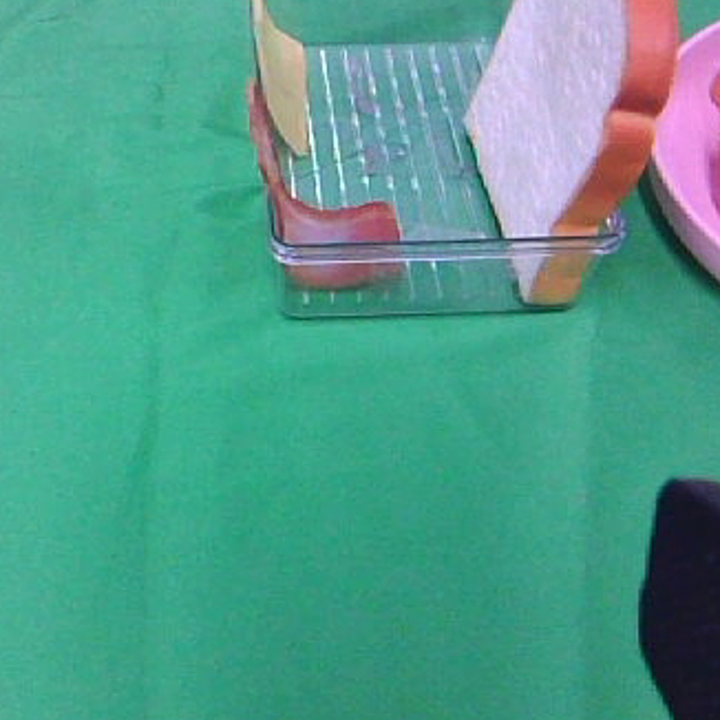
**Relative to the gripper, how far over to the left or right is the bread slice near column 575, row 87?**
Right: 13.8cm

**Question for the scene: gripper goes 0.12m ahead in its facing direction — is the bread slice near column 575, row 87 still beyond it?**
Yes

